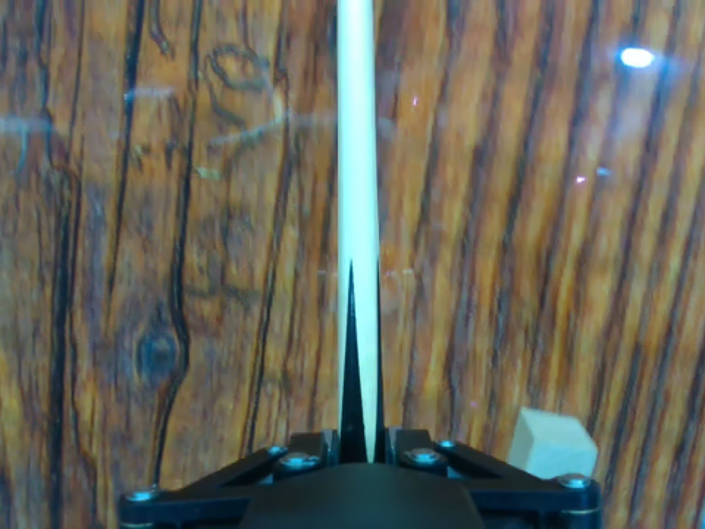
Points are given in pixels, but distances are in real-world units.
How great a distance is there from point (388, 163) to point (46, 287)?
171mm

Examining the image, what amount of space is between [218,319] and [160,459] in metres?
0.08

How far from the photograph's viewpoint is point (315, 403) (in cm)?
33.1

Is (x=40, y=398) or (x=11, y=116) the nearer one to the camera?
(x=11, y=116)

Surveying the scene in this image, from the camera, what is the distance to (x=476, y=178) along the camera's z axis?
0.991ft

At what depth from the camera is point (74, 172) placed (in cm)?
30.6

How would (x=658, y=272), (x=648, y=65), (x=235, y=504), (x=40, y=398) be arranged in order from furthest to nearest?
(x=40, y=398), (x=658, y=272), (x=648, y=65), (x=235, y=504)

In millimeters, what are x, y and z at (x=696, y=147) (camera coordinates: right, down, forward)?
(155, -53, 296)

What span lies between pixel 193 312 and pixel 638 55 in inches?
9.20

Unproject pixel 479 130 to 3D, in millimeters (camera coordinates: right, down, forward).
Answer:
(57, -61, 297)

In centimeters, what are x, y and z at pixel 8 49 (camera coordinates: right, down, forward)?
(-14.9, -9.3, 29.3)

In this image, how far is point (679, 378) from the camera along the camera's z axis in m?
0.33

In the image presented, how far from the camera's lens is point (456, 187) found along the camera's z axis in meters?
0.30

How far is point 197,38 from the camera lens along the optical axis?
0.29m

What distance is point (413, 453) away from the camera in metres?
0.14

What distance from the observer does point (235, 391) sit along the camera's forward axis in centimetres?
33.0

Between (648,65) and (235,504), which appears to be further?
(648,65)

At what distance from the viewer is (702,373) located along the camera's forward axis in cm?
32.4

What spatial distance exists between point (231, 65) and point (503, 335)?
0.582 feet

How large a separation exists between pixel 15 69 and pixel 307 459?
245mm

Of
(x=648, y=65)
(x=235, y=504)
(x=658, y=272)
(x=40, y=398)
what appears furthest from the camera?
(x=40, y=398)

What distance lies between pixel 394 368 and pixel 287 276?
69 millimetres

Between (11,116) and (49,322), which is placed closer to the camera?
(11,116)
